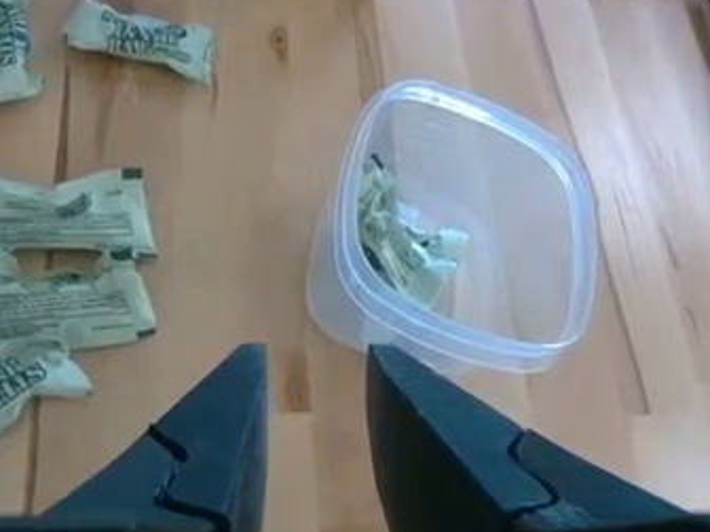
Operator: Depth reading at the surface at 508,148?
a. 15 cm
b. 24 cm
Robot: b. 24 cm
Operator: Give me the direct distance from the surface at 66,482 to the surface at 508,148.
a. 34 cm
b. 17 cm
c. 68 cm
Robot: b. 17 cm
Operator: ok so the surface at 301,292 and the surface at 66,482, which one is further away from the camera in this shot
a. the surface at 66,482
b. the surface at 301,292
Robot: b. the surface at 301,292
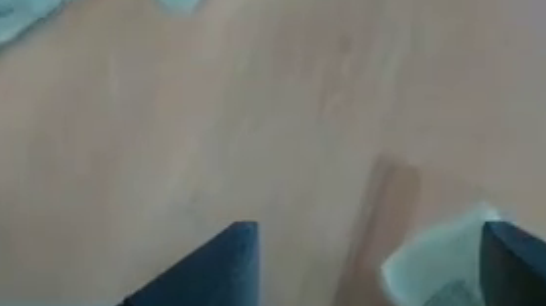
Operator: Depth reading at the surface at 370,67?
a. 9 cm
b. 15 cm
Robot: b. 15 cm
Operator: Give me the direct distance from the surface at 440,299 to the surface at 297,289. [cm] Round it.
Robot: 3 cm
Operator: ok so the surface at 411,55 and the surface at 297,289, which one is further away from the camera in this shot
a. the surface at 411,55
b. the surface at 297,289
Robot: a. the surface at 411,55
